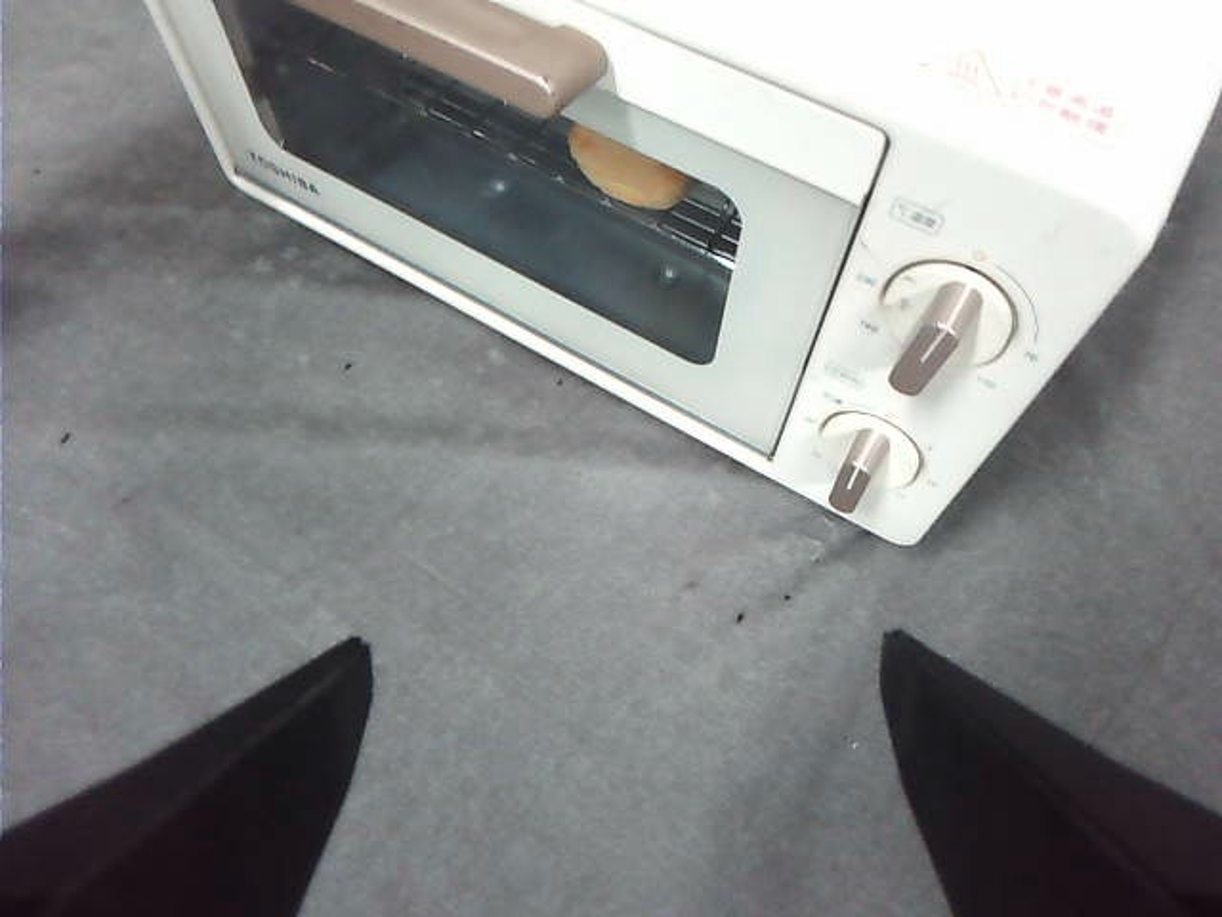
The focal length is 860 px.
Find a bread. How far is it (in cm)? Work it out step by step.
Position in the image: (627, 170)
Edge pixels: (570, 147), (679, 201)
Size in pixels = sqrt((679 - 570)^2 + (201 - 147)^2) = 122 px
Actual size ≈ 4.5 cm
Distance = focal length * actual size / size in pixels = 860 * 4.5 / 122 = 31.7 cm
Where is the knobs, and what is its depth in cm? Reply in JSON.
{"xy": [932, 335], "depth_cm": 22.6}
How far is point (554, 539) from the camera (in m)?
0.37
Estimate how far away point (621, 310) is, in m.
0.35
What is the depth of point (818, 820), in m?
0.32
